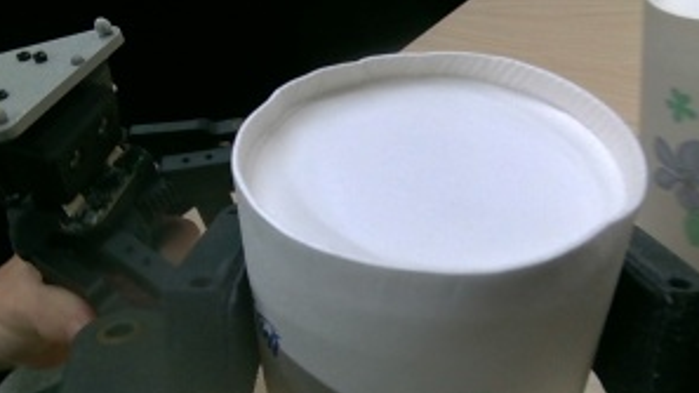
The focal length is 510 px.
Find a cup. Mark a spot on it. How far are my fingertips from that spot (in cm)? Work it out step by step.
Where the fingertips would meet: pixel (409, 231), depth ≈ 11.2 cm
Cup: pixel (441, 172), depth ≈ 7.0 cm
Ahead = object depth − fingertip depth = 7.0 − 11.2 = -4.2 cm
Right of the fingertips ≈ 0.1 cm
Down from the fingertips ≈ -1.1 cm
Distance = √(ahead² + right² + down²) = √((-4.2)² + 0.1² + (-1.1)²) = 4.3 cm
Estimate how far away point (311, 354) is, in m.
0.064
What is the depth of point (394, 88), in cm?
8.6
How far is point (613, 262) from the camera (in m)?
0.063
